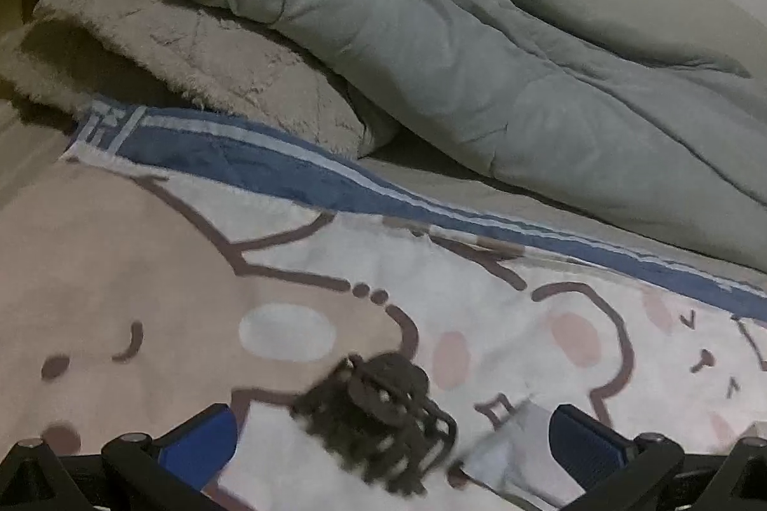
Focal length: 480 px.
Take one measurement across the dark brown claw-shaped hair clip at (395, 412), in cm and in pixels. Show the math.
True span ≈ 6.9 cm
Opposite edges: (340, 461), (429, 383)
Span in pixels = √((429 − 340)² + (461 − 383)²) = 118 px
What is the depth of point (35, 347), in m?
0.232
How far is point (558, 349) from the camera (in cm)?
34.4
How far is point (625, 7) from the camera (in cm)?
80.6
